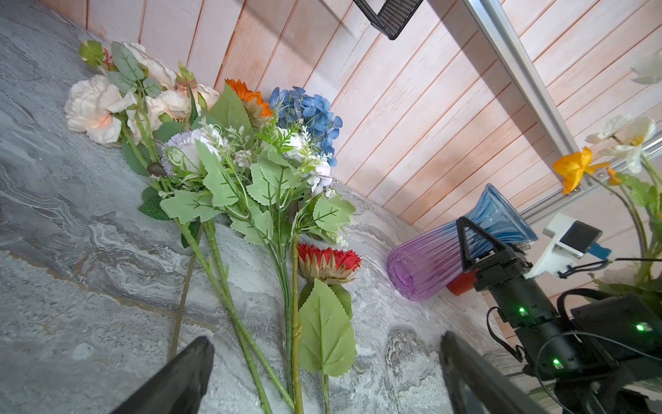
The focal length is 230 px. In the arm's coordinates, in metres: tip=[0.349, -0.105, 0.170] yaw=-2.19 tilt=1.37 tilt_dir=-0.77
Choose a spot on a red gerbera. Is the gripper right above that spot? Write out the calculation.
Red gerbera: at (328, 259)
Spot straight below the gripper: below the picture
Error right in the picture ≈ 0.080 m
Error up in the picture ≈ 0.142 m
Picture right, in the arm's axes = (cos(yaw), sin(yaw)) = (cos(-2.19), sin(-2.19)) = (-0.580, -0.814)
Picture up, in the arm's axes = (-sin(yaw), cos(yaw)) = (0.814, -0.580)
Move = error right × picture right + error up × picture up = 0.080 × (-0.580, -0.814) + 0.142 × (0.814, -0.580) = (0.069, -0.147) m
Goal = tip + move = (0.349, -0.105) + (0.069, -0.147) = (0.418, -0.252) m
Distance to move = √(0.069² + (-0.147)²) = 0.162 m
Lined up (within 0.02 m)? 0.162 ≥ 0.02, so no
